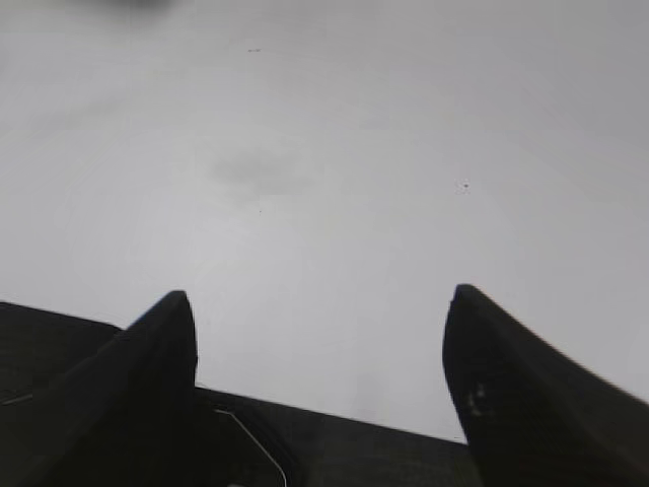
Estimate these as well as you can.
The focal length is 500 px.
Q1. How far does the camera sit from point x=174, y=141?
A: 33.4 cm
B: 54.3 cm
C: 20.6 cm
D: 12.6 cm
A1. A

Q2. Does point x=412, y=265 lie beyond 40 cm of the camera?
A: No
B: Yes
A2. A

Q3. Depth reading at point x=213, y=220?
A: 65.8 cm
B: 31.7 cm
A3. B

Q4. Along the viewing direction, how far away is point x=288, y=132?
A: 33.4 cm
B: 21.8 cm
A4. A

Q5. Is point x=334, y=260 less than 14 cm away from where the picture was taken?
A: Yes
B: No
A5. B

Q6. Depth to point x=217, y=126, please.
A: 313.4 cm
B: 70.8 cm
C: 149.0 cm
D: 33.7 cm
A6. D

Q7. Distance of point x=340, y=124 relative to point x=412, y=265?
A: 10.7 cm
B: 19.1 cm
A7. A

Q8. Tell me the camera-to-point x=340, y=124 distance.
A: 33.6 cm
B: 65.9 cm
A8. A

